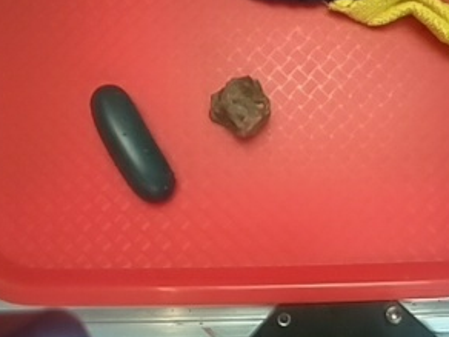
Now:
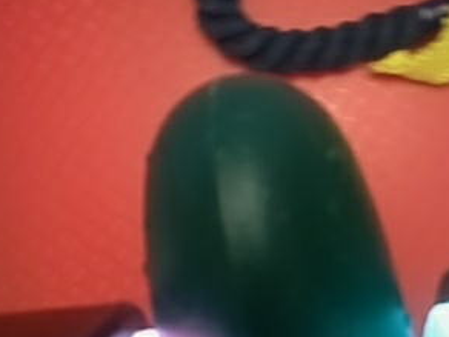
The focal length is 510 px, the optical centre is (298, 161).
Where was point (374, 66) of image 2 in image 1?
[329, 4]
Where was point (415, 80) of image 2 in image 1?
[357, 20]
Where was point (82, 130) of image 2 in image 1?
[126, 12]
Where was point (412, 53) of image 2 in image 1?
out of view
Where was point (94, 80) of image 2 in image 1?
out of view
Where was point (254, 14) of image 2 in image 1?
out of view
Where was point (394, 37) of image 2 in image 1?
out of view
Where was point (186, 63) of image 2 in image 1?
out of view
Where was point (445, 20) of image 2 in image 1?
out of view
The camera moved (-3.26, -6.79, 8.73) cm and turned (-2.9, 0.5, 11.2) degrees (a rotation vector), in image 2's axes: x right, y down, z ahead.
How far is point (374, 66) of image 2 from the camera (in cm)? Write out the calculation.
Same point in image 1: (329, 4)
Lens distortion: small
With the camera's turn undone = (329, 4) rotated by (2.9, -0.5, -11.2) degrees = (291, -27)
Disparity in y = -27 − 66 = -93 px
Pixels from centre = -27 − 161 = -188 px
Depth = (focal length × move down − pixels from centre × move ahead) ÷ disparity = (510 × (-6.79) − (-188) × 8.73) ÷ (-93) = (-3462.9 − (-1641.24)) ÷ (-93) = -1821.66 ÷ (-93) = 19.6 cm
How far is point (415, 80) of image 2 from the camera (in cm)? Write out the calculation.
Same point in image 1: (357, 20)
Lens distortion: small
With the camera's turn undone = (357, 20) rotated by (2.9, -0.5, -11.2) degrees = (322, -16)
Disparity in y = -16 − 80 = -96 px
Pixels from centre = -16 − 161 = -177 px
Depth = (focal length × move down − pixels from centre × move ahead) ÷ disparity = (510 × (-6.79) − (-177) × 8.73) ÷ (-96) = (-3462.9 − (-1545.21)) ÷ (-96) = -1917.69 ÷ (-96) = 20.0 cm
